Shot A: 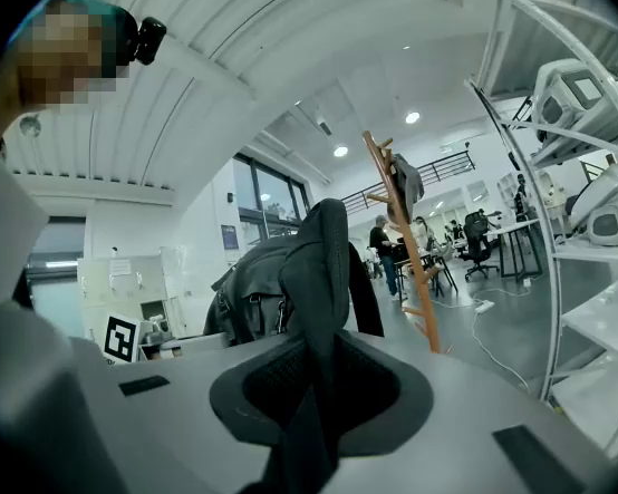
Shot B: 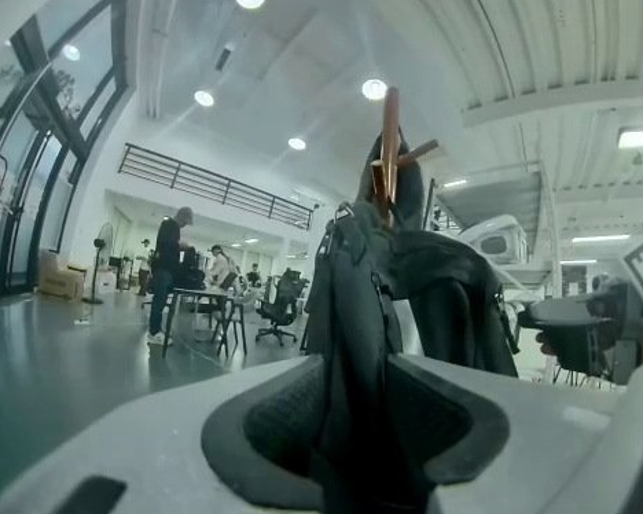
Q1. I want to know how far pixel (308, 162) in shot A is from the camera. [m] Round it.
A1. about 5.3 meters

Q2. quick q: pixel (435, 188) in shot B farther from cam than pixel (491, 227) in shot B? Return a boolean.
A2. true

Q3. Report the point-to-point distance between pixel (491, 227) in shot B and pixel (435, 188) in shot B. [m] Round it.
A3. about 0.4 meters

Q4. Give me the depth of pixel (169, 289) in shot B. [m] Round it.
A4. about 2.2 meters

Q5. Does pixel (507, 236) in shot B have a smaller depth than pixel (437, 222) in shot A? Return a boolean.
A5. true

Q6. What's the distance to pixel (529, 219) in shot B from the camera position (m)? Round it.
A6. about 0.9 meters

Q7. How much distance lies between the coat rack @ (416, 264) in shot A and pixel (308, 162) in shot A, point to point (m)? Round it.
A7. about 5.7 meters

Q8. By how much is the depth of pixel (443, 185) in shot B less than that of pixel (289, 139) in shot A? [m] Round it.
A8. 3.5 meters

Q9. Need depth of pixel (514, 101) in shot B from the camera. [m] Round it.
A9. about 1.0 meters

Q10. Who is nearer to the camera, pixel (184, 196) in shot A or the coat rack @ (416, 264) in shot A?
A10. the coat rack @ (416, 264) in shot A

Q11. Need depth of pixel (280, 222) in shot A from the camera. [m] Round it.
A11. about 4.6 meters

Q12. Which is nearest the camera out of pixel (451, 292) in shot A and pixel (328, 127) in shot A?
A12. pixel (451, 292) in shot A

